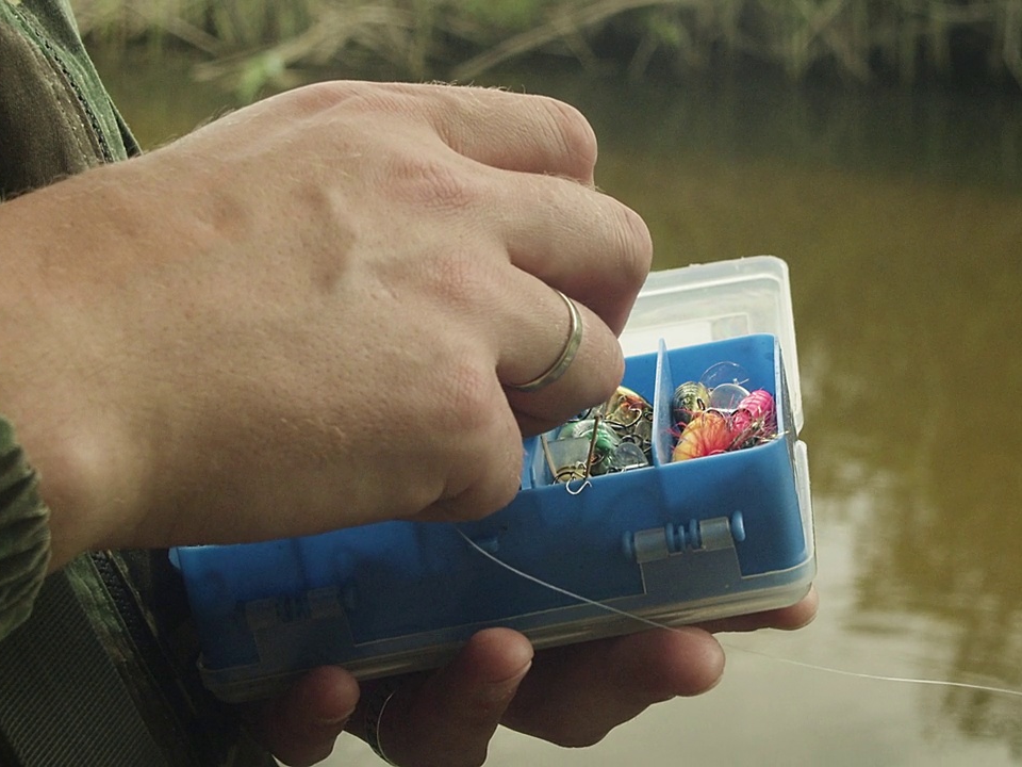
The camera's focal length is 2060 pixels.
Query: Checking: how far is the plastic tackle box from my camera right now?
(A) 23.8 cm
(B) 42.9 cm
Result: (B) 42.9 cm
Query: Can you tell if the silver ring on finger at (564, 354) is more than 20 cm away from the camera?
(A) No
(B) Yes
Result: (B) Yes
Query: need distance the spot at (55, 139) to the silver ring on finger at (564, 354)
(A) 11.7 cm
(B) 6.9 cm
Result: (A) 11.7 cm
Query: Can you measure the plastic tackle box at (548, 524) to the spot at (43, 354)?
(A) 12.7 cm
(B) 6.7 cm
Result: (A) 12.7 cm
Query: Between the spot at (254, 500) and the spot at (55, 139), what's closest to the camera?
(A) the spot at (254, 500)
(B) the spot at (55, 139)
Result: (A) the spot at (254, 500)
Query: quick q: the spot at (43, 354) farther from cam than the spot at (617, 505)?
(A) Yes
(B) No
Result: (B) No
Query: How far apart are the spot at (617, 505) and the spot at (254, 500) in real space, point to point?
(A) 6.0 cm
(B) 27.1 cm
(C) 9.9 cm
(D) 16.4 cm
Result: (C) 9.9 cm
